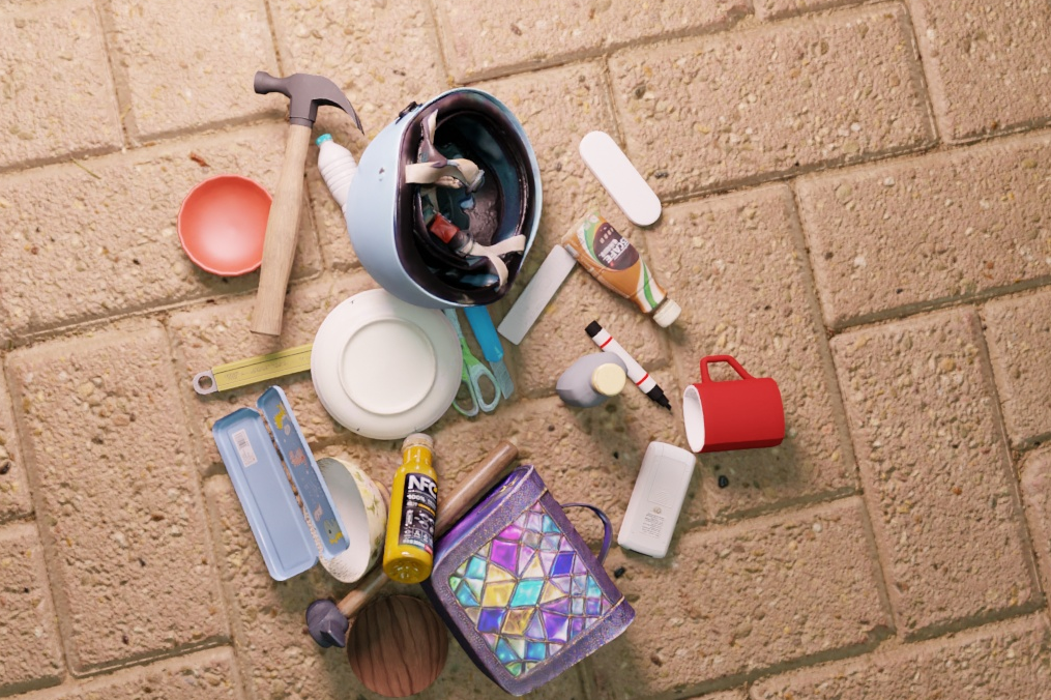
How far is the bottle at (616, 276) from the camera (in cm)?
115.2
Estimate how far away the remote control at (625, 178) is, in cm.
117.9
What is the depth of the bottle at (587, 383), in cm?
109.4
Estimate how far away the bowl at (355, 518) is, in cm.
110.6
